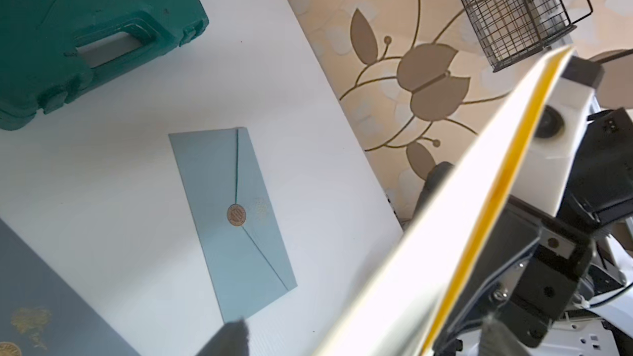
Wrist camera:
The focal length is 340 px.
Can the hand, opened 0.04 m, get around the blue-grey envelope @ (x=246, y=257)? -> no
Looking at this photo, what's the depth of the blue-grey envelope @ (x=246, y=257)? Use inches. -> about 16.5 in
